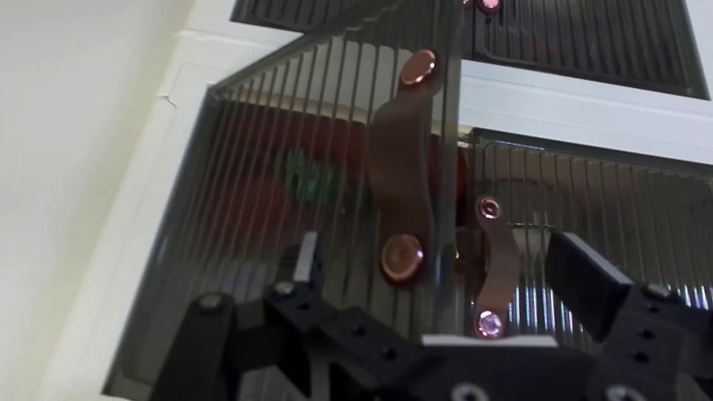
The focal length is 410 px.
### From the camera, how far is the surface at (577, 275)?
Approx. 141 millimeters

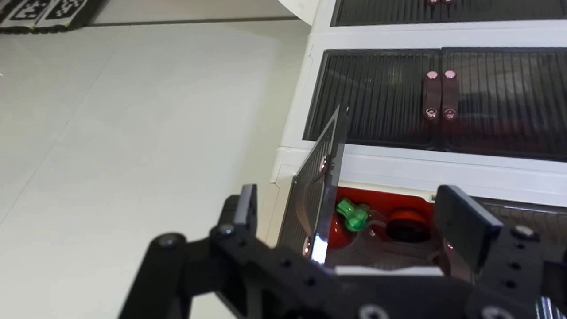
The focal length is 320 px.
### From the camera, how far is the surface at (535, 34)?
Approx. 522 millimeters

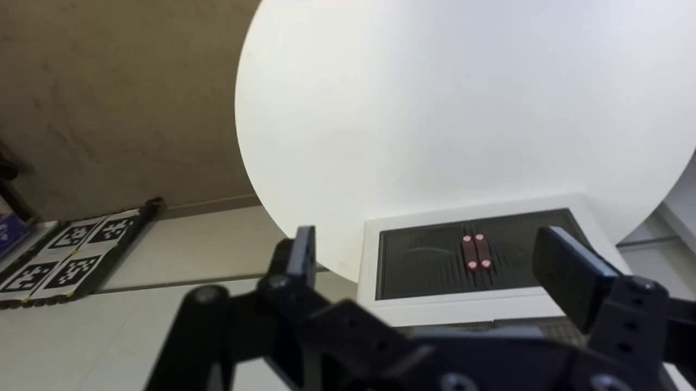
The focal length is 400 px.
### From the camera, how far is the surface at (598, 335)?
Approx. 89 millimeters

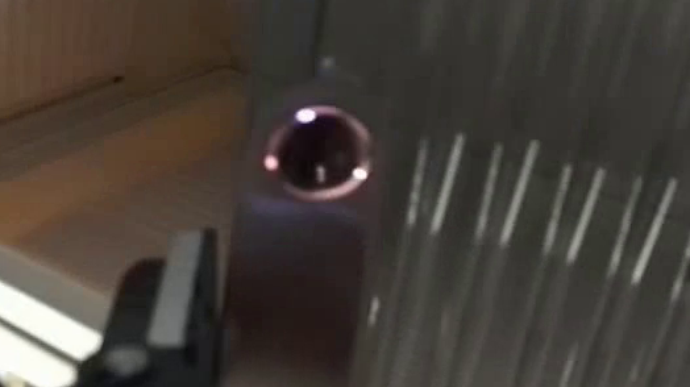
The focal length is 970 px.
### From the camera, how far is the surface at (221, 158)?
Approx. 516 millimeters

